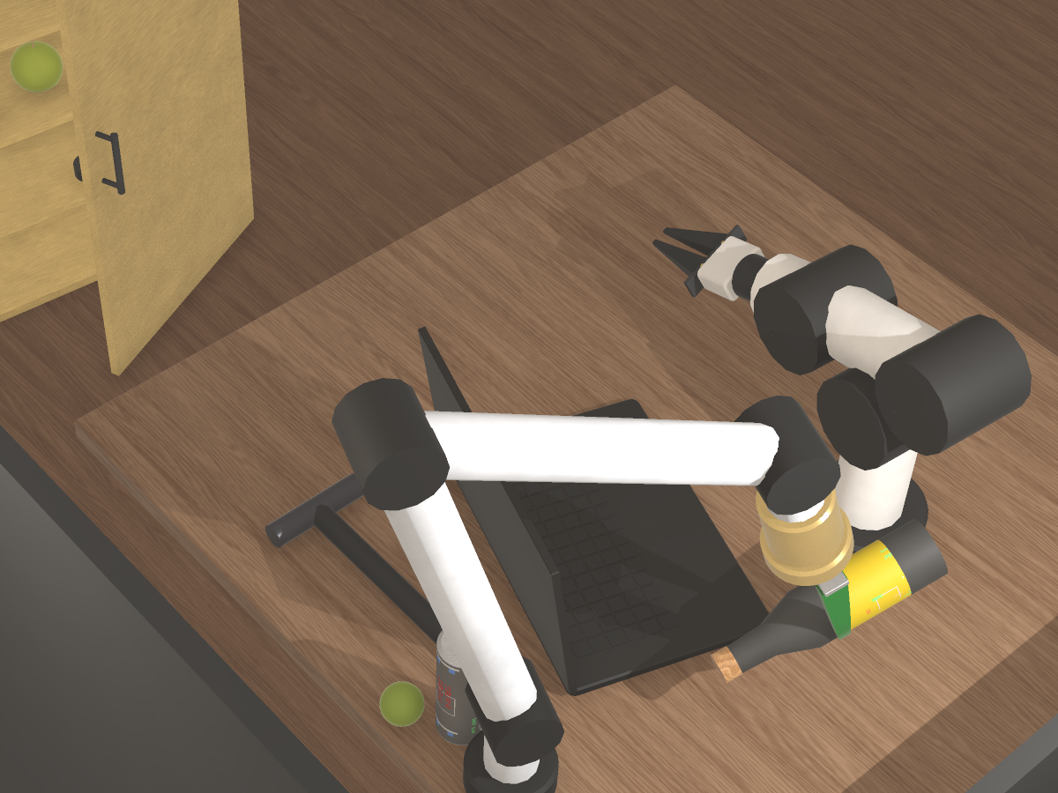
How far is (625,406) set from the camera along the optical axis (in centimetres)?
232.8

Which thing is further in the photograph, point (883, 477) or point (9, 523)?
point (883, 477)

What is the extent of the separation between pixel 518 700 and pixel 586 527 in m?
0.367

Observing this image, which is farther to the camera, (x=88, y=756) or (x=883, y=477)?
(x=883, y=477)

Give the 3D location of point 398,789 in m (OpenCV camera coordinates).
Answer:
(-0.174, 0.527, 2.876)

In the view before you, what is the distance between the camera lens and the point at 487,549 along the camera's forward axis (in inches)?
86.69

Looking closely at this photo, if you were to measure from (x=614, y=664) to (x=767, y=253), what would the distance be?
0.636 meters

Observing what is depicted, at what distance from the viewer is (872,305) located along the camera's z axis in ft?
6.835

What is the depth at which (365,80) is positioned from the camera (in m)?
3.884

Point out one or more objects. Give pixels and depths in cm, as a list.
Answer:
- bottle (868, 596): 198.3 cm
- hammer (353, 548): 216.6 cm

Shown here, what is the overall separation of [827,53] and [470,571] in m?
2.479

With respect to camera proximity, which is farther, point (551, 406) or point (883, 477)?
point (551, 406)

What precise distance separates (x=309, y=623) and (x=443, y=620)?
15.66 inches

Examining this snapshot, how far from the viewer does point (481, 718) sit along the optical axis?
6.283 feet

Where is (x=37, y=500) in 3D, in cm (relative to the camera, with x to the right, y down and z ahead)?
(-34.5, 7.3, 150.3)

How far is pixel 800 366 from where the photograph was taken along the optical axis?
214.4 cm

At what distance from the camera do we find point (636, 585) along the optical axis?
2.163m

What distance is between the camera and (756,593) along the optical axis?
85.14 inches
